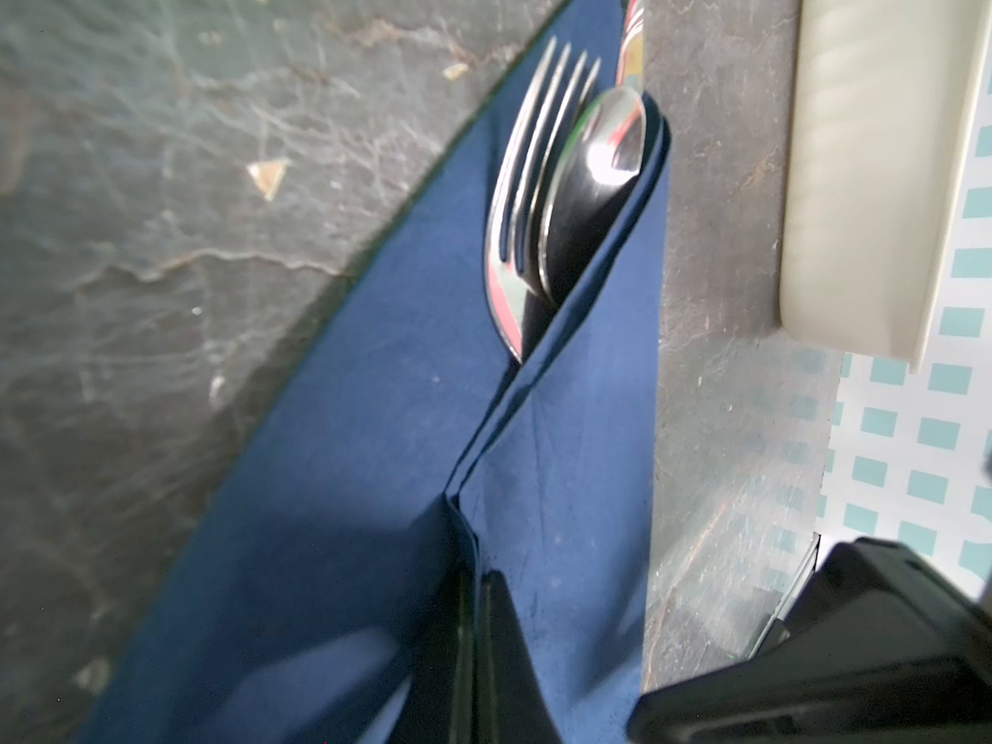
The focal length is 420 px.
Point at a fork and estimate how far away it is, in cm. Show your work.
Location: (517, 298)
Opposite edges: (504, 342), (561, 52)
Size in pixels = √((561 - 504)² + (342 - 52)²) = 296 px
Actual size ≈ 6.2 cm
Depth = focal length · actual size / size in pixels = 420 · 6.2 / 296 = 8.8 cm
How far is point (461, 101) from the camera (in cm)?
8.1
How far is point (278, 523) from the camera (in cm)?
6.6
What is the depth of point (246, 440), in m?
0.06
